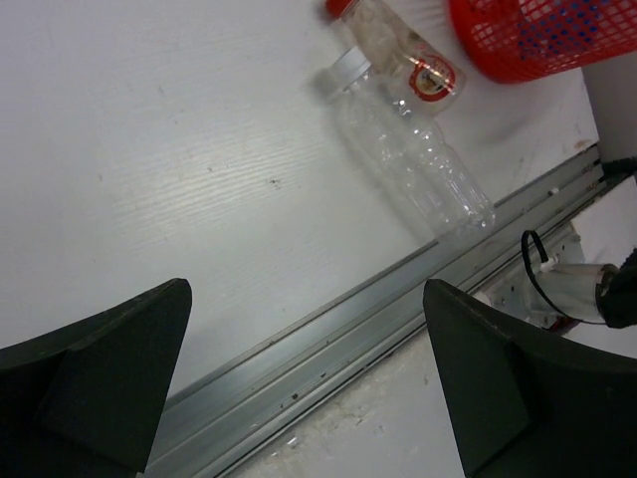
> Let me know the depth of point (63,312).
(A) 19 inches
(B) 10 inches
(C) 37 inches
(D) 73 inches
B
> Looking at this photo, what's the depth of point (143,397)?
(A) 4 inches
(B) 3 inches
A
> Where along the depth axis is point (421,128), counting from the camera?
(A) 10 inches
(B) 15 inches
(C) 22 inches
B
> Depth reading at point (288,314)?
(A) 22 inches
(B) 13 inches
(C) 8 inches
B
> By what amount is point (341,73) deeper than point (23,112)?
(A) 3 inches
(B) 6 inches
A
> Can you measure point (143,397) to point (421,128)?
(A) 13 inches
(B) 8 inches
A
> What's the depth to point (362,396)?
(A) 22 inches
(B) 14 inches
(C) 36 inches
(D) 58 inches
B
